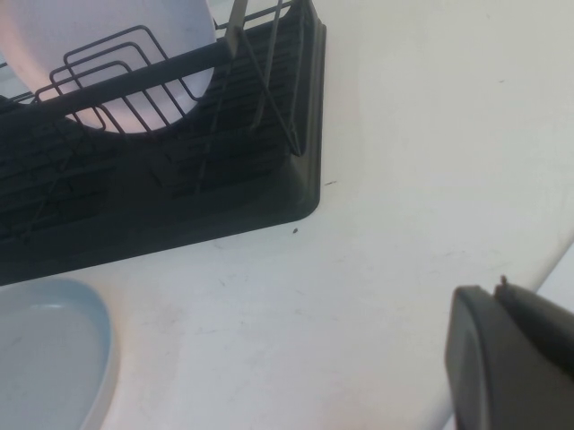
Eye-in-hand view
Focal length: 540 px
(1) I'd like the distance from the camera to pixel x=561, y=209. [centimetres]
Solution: Close to 30.1 centimetres.
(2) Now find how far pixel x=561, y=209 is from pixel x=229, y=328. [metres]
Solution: Close to 0.201 metres.
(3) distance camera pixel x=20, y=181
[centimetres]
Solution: 50.7 centimetres, roughly.
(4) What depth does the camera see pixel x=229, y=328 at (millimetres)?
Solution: 328 millimetres, roughly.
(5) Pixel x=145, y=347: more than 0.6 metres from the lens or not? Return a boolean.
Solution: false
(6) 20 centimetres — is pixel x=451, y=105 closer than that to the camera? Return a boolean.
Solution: false
